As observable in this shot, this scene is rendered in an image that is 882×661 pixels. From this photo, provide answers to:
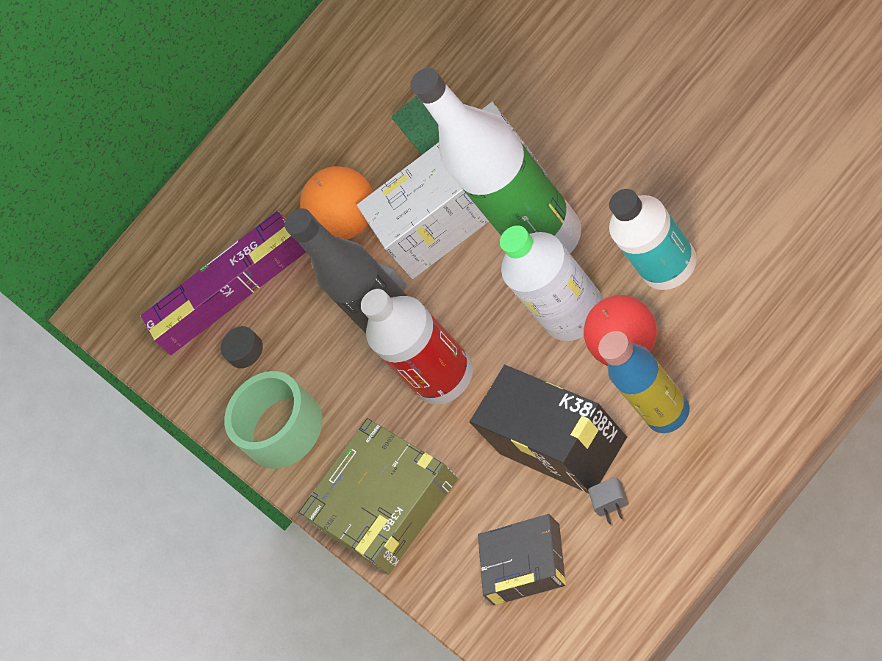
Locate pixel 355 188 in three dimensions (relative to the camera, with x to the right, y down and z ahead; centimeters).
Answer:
(-9.3, -15.5, 264.6)

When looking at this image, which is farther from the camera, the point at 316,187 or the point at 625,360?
the point at 316,187

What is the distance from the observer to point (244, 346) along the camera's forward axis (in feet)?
8.742

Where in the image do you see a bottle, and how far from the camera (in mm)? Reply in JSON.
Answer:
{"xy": [416, 347], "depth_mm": 2445}

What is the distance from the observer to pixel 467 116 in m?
2.386

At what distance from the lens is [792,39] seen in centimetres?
255.8

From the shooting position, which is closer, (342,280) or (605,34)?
(342,280)

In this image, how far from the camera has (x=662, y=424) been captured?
2378mm

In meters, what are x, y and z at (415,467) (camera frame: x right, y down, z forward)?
(-0.026, 0.139, 2.464)

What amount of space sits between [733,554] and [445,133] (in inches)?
19.56

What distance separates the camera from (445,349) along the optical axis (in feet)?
8.141

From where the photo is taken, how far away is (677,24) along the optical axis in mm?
2637

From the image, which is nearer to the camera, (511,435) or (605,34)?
(511,435)

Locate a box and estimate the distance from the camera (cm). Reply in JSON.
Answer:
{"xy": [222, 284], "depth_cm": 269.6}

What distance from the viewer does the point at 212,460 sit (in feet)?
10.426

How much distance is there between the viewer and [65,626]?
3.428m

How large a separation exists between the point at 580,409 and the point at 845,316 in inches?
10.80

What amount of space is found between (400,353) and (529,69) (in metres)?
0.427

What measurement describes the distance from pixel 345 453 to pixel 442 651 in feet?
2.269
